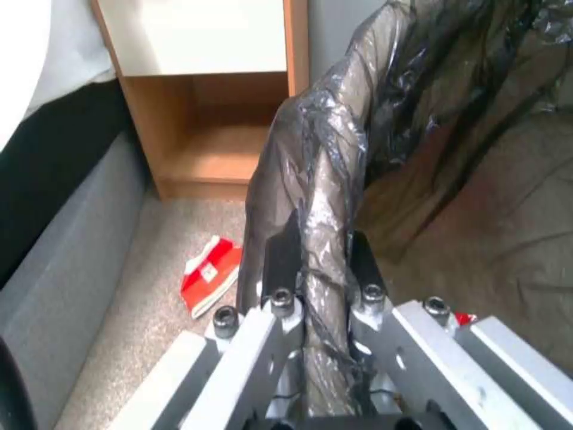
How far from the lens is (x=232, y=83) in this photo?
3.082ft

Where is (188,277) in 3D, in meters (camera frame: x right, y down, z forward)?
(-0.213, 0.100, 0.637)

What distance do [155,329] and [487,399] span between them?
64.1 centimetres

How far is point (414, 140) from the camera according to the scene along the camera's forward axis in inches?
7.51

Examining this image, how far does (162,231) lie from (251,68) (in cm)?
39.7

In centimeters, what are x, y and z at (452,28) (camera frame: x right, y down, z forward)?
(9.1, -7.7, 15.6)

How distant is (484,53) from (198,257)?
576 millimetres

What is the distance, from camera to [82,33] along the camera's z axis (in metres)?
0.561

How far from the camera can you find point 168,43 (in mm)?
593

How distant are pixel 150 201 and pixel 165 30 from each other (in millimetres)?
370

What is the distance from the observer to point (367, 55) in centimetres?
13.5

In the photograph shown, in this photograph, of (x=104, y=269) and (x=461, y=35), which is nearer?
(x=461, y=35)

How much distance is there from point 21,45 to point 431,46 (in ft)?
1.267

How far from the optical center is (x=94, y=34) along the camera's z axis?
1.931ft

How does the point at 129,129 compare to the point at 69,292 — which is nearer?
the point at 69,292

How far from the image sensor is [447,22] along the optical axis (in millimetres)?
153

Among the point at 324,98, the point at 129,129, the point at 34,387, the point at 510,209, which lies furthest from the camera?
the point at 129,129

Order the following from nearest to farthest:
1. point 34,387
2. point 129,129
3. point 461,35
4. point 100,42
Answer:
point 461,35 → point 34,387 → point 100,42 → point 129,129

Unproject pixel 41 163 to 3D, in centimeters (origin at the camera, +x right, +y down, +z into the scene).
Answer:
(-42.1, -6.8, 49.5)

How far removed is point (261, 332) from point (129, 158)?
788 mm

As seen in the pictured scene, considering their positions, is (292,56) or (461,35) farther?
(292,56)

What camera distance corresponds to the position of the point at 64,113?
1.755ft

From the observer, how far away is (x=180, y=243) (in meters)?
0.731
